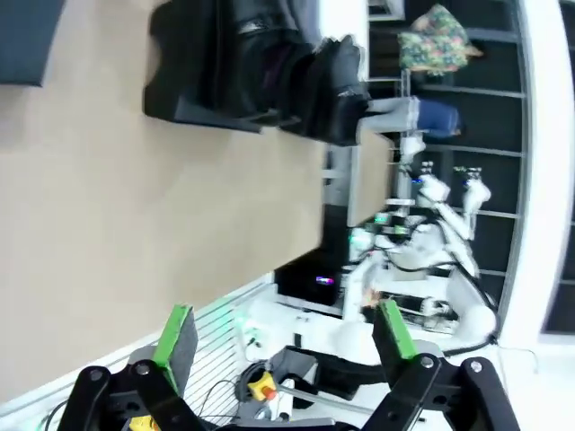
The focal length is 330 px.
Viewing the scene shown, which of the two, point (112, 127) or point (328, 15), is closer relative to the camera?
point (112, 127)

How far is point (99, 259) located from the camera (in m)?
0.36

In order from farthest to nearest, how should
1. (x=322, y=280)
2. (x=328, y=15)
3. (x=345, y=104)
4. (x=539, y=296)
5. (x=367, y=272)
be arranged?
(x=539, y=296) > (x=367, y=272) > (x=322, y=280) > (x=328, y=15) > (x=345, y=104)

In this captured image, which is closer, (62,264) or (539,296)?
(62,264)

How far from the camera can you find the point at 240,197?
63.4 centimetres

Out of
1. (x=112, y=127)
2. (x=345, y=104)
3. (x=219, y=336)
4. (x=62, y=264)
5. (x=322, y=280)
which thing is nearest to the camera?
(x=62, y=264)

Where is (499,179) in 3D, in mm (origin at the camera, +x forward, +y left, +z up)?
(3815, -2946, 573)

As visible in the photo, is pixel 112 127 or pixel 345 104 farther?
pixel 345 104

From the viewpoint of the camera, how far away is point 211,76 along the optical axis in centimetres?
39.2

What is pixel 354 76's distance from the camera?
72.8 cm

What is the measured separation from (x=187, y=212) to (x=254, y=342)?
0.58 m

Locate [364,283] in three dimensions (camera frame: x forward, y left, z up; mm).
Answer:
(2391, -586, -475)

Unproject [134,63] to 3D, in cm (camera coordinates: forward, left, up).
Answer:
(36.3, 20.2, 20.8)

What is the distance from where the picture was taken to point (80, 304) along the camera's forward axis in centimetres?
33.3

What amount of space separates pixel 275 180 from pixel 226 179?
189mm

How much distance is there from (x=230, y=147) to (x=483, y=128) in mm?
4473

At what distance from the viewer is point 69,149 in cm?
30.4

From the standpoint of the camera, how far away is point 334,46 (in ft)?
2.19

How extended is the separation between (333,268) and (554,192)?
11.484ft

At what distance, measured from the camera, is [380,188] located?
265.1 centimetres

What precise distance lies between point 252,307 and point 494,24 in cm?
510.0

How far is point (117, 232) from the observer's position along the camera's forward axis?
382 millimetres

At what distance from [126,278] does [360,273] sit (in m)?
2.01
